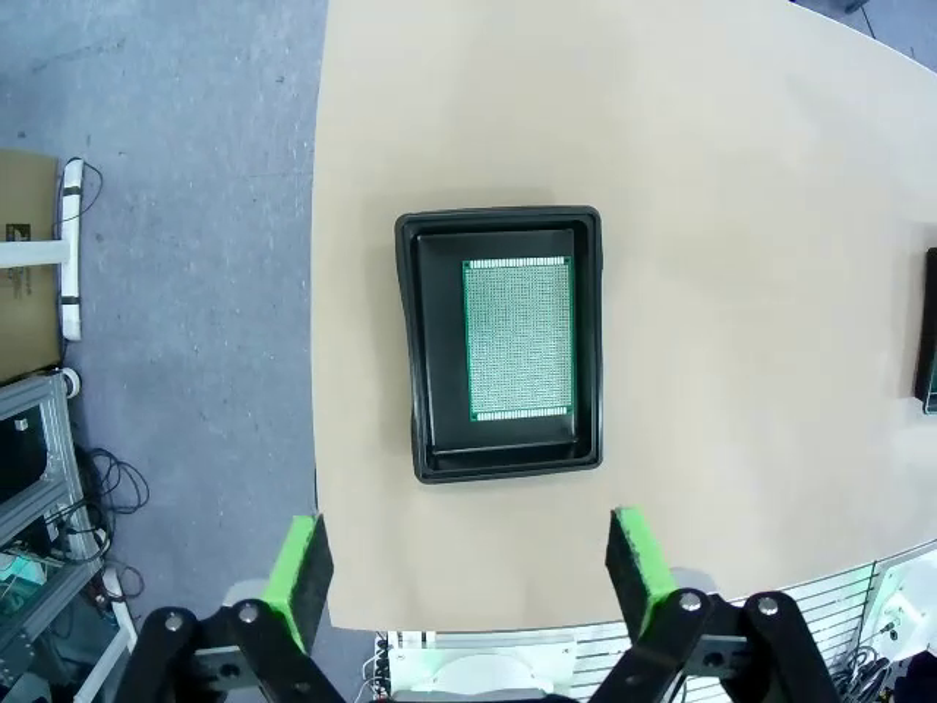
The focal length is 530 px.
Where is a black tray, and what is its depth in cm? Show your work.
Location: (492, 425)
Opposite edges: (496, 208), (509, 476)
Size in pixels = √((509 − 496)² + (476 − 208)²) = 268 px
Physical size ≈ 19.0 cm
Depth = focal length × physical size ÷ size in pixels = 530 × 19.0 ÷ 268 = 37.6 cm
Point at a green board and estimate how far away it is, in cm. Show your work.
Location: (519, 299)
Opposite edges: (517, 258), (523, 417)
Size in pixels = √((523 − 517)² + (417 − 258)²) = 159 px
Physical size ≈ 12.0 cm
Depth = focal length × physical size ÷ size in pixels = 530 × 12.0 ÷ 159 = 40.0 cm
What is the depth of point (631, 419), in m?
0.409
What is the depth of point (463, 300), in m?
0.377
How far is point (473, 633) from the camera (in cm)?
58.8
